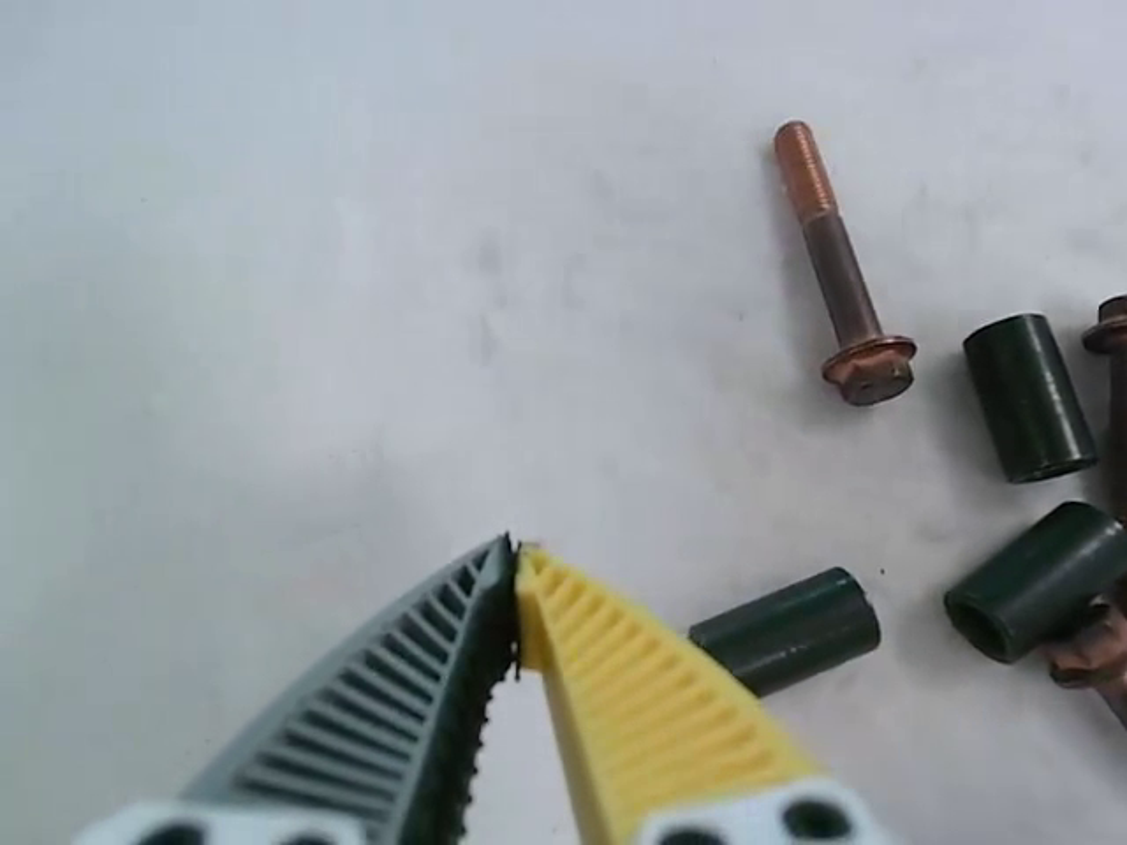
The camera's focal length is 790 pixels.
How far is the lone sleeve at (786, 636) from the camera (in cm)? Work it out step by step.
Real size: about 1.9 cm
Edges: (769, 595), (804, 678)
Apparent size = sqrt((804 - 769)^2 + (678 - 595)^2) = 90 px
Depth = focal length * real size / apparent size = 790 * 1.9 / 90 = 16.7 cm
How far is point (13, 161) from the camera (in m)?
0.25
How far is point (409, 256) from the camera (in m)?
0.22
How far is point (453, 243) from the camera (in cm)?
22.1
